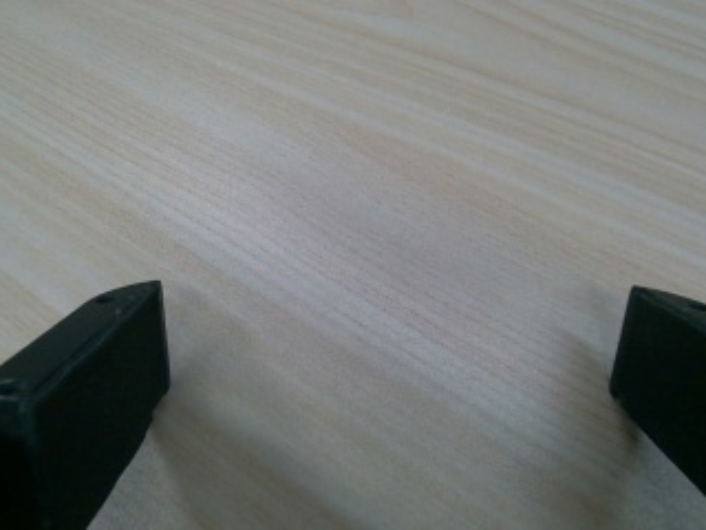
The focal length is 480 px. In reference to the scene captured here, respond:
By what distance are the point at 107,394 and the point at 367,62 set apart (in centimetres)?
11.6

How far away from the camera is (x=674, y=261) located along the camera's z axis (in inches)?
4.46

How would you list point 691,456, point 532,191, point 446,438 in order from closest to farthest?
point 691,456 → point 446,438 → point 532,191

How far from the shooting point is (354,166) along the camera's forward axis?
0.409 feet

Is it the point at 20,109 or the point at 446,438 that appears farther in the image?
the point at 20,109

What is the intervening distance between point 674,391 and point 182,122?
126 millimetres

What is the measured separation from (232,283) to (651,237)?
0.100m

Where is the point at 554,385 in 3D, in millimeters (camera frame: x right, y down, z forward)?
(42, 25, 100)

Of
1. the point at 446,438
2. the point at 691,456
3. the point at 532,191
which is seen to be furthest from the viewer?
the point at 532,191

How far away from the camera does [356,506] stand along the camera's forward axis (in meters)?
0.089

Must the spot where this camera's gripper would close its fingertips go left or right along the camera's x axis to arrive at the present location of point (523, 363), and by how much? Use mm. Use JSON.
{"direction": "right", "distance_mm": 30}

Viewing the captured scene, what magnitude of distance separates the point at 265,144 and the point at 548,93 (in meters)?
0.081

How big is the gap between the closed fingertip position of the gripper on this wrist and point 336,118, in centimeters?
5.2

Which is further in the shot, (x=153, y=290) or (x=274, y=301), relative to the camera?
(x=274, y=301)

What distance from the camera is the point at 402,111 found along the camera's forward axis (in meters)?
0.134

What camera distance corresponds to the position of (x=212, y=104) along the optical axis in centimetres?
13.4

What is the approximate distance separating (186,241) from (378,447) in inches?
2.52

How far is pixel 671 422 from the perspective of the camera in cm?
7.2

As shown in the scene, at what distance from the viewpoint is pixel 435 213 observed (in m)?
0.118

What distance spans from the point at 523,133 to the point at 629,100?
0.034 m

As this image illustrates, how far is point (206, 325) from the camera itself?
104 millimetres

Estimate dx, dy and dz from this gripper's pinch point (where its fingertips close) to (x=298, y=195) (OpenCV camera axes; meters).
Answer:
(-0.020, -0.024, 0.008)

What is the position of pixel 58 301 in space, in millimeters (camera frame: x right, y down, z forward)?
(-66, 8, 106)

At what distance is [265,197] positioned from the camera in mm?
120

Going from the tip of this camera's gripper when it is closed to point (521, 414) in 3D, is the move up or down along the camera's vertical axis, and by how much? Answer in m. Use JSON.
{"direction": "down", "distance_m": 0.024}

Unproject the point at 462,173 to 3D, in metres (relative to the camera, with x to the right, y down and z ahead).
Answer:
(0.028, -0.024, 0.124)

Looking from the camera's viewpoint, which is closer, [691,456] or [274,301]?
[691,456]
